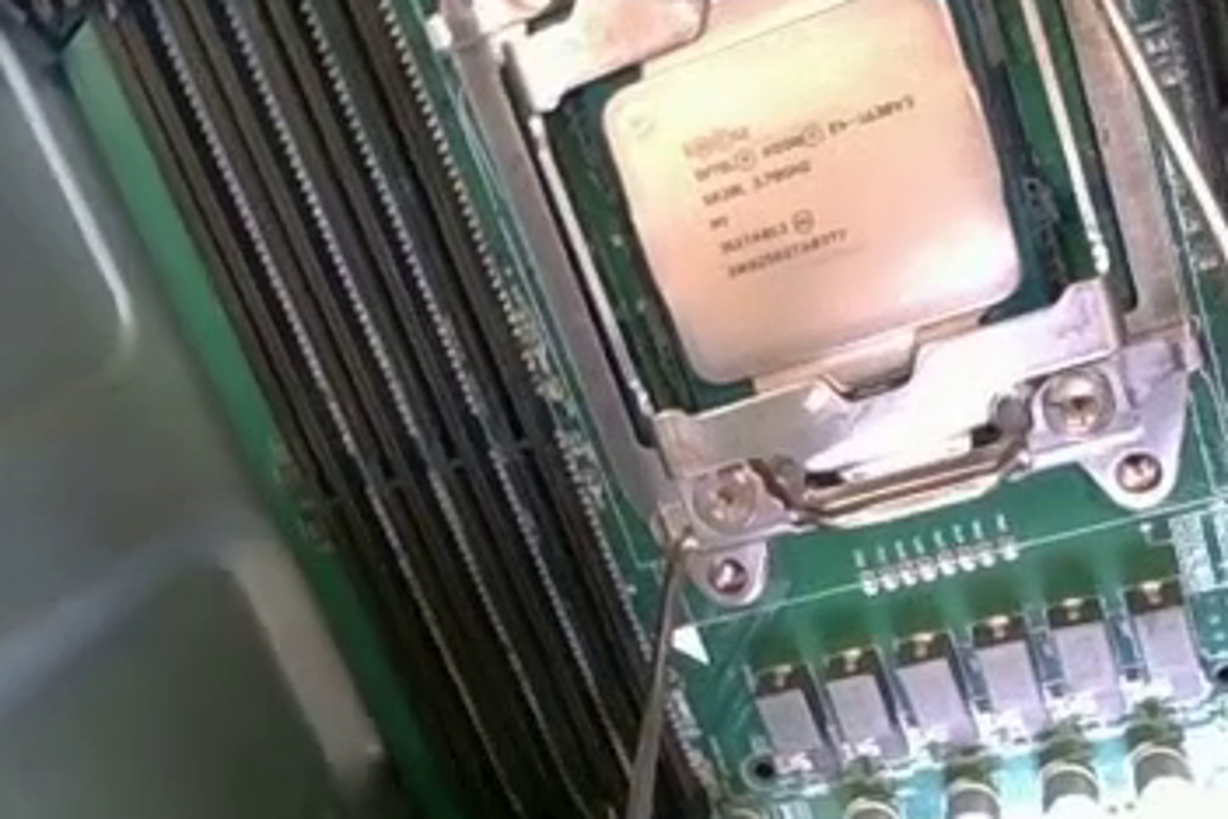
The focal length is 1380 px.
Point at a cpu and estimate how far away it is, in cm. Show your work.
Pixel: (806, 162)
Edge pixels: (638, 239), (986, 123)
Span in the image = sqrt((986 - 638)^2 + (239 - 123)^2) = 367 px
Actual span ≈ 4.4 cm
Distance = focal length * actual span / span in the image = 1380 * 4.4 / 367 = 16.5 cm
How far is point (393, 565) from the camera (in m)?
0.205
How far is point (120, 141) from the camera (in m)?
0.187
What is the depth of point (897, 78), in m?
0.158
